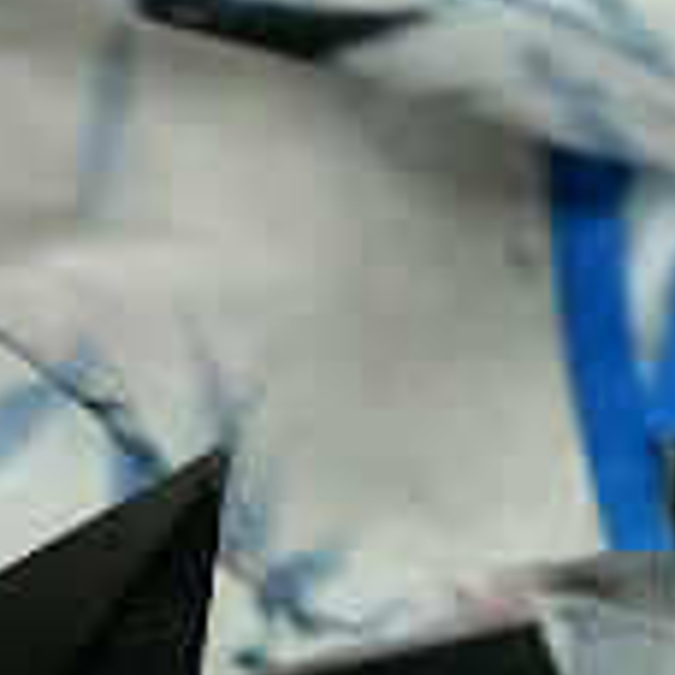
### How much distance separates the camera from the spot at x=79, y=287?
18.9 cm

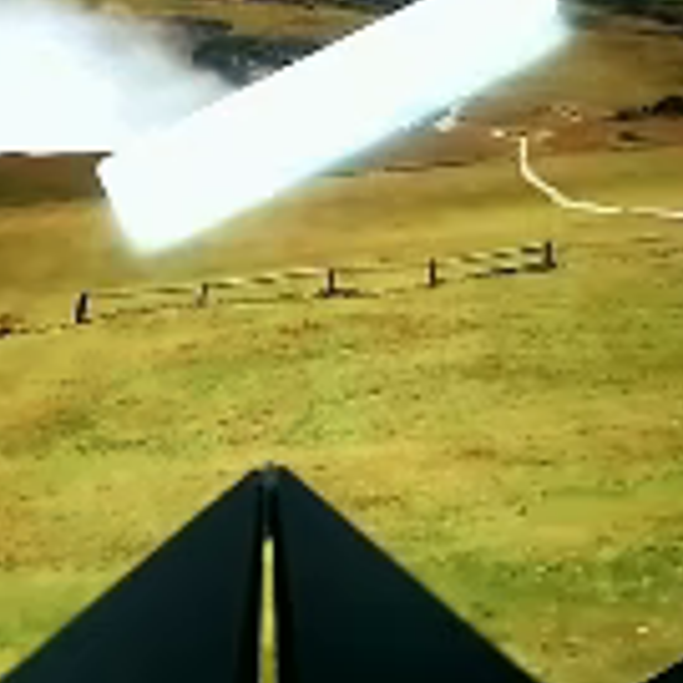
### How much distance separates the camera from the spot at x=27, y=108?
58.9 cm

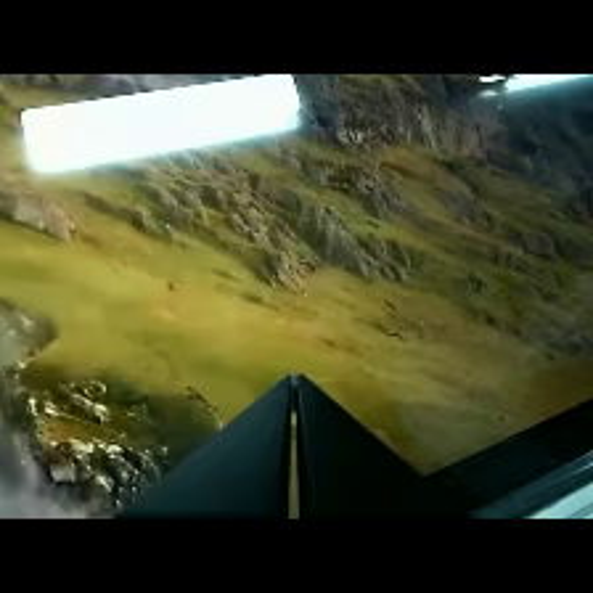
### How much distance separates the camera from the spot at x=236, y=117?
42.7 cm

